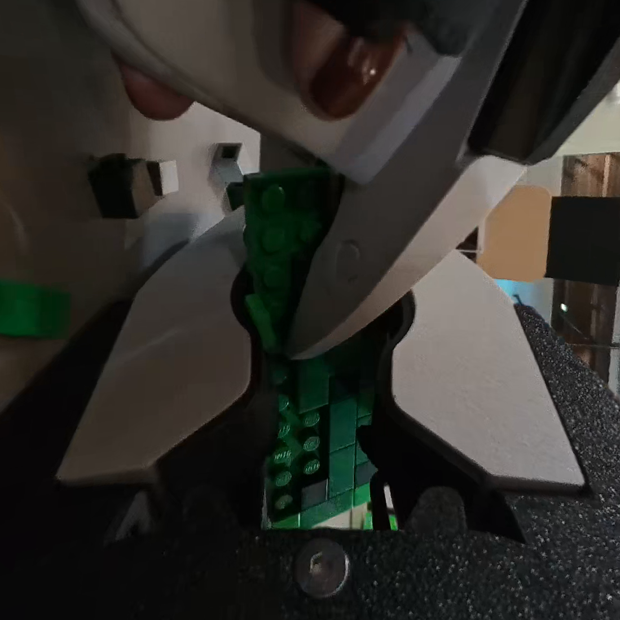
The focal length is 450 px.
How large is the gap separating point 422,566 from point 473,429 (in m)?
0.023

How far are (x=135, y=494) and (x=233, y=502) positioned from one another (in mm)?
42

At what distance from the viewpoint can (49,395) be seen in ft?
0.251

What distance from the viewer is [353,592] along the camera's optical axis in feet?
0.170

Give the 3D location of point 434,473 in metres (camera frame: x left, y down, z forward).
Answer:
(-0.019, 0.023, 0.070)

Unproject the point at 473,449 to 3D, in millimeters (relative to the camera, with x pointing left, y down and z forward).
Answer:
(-24, 19, 68)

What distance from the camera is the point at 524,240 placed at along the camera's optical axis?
5.147 feet

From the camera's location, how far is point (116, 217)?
0.297 ft

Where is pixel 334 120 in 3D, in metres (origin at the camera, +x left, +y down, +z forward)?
(-0.003, -0.026, 0.057)

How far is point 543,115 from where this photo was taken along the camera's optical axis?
0.193 feet

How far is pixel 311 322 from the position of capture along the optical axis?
0.300 ft

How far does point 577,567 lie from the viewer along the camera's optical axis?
56 millimetres

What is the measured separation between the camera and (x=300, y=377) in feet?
0.341

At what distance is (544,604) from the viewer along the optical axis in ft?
0.165
